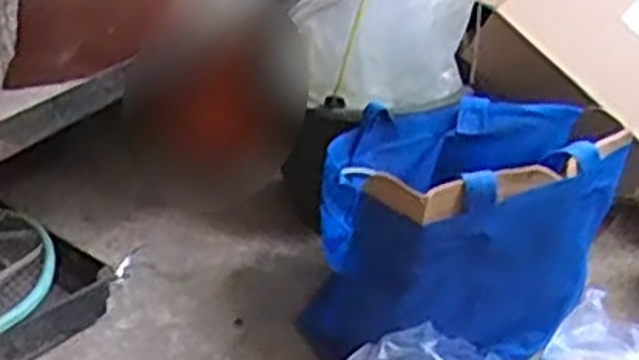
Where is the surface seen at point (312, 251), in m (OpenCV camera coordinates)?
(-0.008, 0.084, 1.131)

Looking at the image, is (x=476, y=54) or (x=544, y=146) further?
(x=476, y=54)

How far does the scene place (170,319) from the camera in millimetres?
1042

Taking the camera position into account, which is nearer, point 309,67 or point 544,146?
point 544,146

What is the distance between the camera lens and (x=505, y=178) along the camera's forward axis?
0.820m

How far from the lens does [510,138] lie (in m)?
1.004

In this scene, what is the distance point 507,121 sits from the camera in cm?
98.7

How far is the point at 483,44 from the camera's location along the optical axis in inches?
47.24

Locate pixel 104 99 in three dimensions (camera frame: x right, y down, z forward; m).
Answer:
(-0.180, -0.067, 0.797)

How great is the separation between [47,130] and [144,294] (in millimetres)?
390

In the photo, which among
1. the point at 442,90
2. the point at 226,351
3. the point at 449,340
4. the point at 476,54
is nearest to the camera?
the point at 449,340

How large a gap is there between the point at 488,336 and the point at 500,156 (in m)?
0.198

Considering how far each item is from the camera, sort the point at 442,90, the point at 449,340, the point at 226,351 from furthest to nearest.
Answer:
the point at 442,90 → the point at 226,351 → the point at 449,340

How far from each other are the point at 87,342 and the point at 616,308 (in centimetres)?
58.0

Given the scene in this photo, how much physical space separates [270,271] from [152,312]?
0.155 metres

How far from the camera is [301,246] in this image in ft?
3.757

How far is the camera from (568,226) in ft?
2.906

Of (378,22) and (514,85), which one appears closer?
(378,22)

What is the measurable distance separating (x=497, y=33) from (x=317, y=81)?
9.75 inches

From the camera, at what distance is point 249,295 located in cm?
108.9

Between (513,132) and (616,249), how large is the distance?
0.272 metres

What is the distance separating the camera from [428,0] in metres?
1.079

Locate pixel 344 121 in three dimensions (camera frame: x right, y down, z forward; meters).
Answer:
(0.029, -0.067, 1.086)
